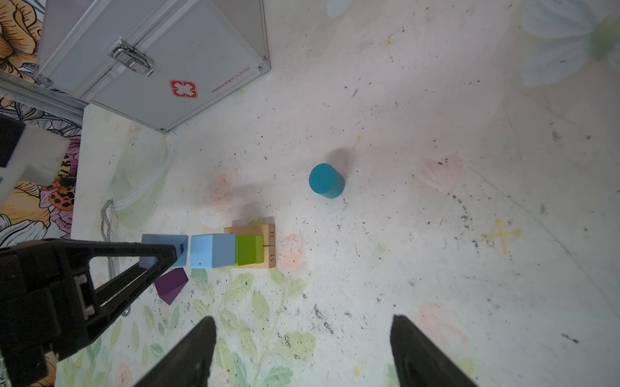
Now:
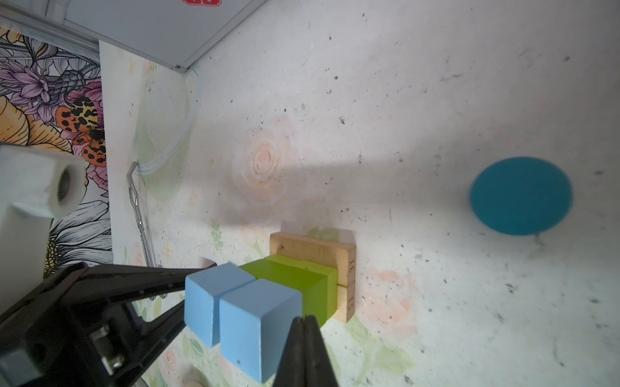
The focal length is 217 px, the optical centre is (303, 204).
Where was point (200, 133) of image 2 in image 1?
[174, 172]
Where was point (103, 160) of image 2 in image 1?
[68, 204]
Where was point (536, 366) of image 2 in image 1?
[352, 260]
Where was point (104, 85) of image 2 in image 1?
[83, 141]
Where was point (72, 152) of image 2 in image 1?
[39, 197]
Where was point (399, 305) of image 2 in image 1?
[297, 252]
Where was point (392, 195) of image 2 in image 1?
[290, 193]
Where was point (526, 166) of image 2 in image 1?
[323, 167]
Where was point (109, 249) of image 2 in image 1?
hidden
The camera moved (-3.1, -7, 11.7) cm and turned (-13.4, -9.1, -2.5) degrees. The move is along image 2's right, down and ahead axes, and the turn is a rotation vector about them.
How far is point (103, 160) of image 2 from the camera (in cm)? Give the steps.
Match in image 1: (68, 204)
Lens distortion: small
Without the rotation = (68, 204) rotated by (13.4, 9.1, 2.5) degrees = (128, 147)
Shift in x = 128 - 103 = 25 px
Pixels from centre = 128 - 303 = -175 px
Depth = (focal length * move right - pixels from centre * move ahead) / shift = (217 * (-3.1) - (-175) * 11.7) / 25 = (-672.7 - (-2047.5)) / 25 = 1374.8 / 25 = 55.0 cm
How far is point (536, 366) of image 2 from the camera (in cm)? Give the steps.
Match in image 1: (352, 260)
Lens distortion: small, but non-square pixels can throw off triangulation
Estimated depth: about 10.7 cm
